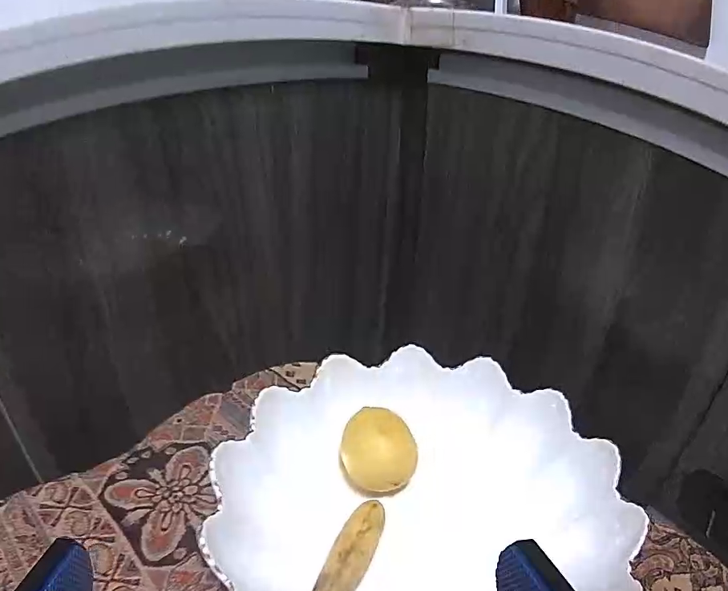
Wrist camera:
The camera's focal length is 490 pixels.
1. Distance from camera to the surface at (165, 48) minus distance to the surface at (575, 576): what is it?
0.05 m
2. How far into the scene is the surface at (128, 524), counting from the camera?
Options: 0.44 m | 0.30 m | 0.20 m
0.30 m
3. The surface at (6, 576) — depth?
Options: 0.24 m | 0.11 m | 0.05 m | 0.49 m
0.24 m
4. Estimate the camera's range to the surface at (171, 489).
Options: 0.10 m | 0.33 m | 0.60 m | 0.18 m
0.33 m
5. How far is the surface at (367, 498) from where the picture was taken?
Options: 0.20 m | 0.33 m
0.33 m
